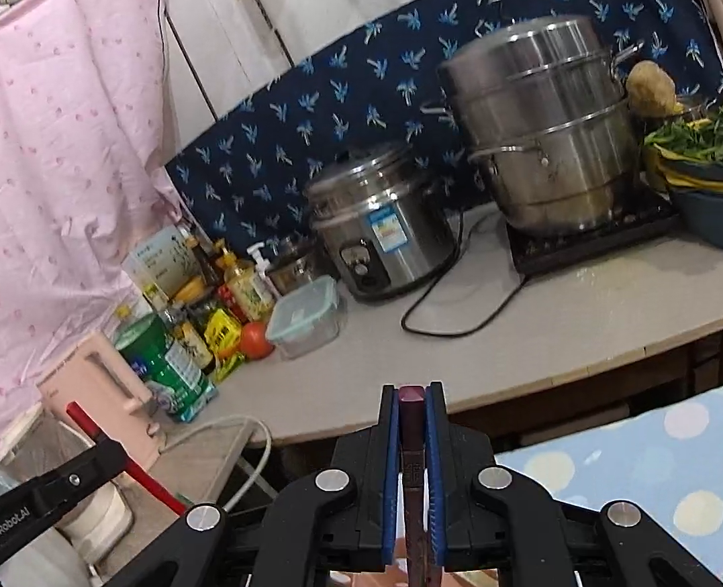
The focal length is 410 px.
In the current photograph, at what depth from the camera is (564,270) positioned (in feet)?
1.896

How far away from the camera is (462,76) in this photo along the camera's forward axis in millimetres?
525

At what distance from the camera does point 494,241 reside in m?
0.788

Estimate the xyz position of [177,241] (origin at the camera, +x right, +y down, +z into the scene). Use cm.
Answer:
(-52.5, -14.5, 109.6)

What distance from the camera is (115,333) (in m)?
0.845

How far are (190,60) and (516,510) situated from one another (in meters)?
1.296

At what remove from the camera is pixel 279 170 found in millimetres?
1015

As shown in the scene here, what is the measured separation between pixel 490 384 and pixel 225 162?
894 millimetres

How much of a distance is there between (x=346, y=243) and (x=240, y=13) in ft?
2.491

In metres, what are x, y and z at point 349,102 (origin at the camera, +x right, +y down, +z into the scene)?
(-0.036, -0.430, 0.875)

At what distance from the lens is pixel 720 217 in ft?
1.239

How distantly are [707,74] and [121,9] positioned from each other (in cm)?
144.3

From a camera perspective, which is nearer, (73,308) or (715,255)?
(715,255)

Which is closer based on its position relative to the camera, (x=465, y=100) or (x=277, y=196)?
(x=465, y=100)

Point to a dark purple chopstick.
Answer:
(413,470)

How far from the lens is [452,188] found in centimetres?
94.7

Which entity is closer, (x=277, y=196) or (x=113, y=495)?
(x=113, y=495)

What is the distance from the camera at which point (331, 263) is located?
98.5 centimetres
